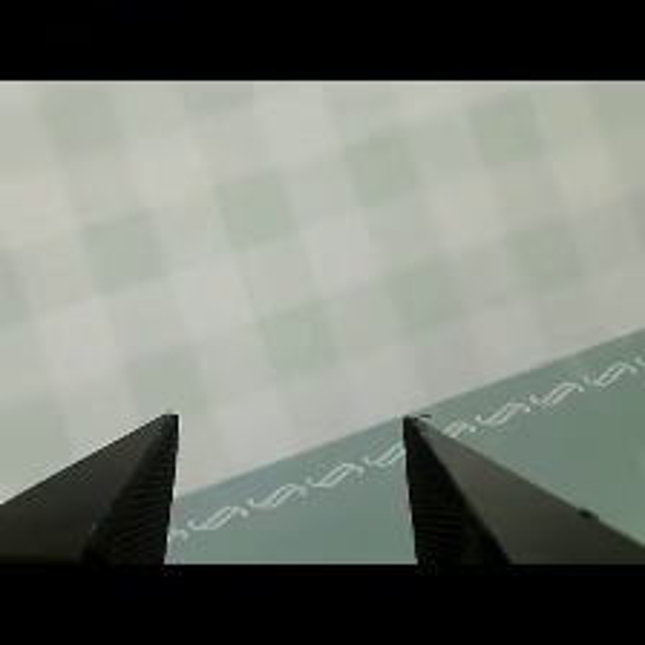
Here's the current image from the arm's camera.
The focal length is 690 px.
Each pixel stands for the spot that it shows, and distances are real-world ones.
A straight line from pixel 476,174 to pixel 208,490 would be 23.6cm long.
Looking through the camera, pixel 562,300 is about 40.3cm away.
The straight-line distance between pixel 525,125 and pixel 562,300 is 10.5cm.
